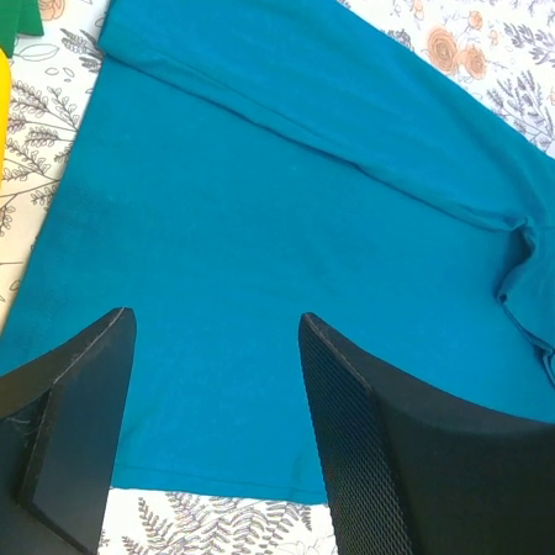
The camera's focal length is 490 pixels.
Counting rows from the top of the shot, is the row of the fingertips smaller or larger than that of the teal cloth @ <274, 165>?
Larger
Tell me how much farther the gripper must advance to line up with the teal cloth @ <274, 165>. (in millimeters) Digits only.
167
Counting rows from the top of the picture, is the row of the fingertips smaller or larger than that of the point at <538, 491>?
Smaller
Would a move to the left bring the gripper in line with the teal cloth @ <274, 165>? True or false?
False
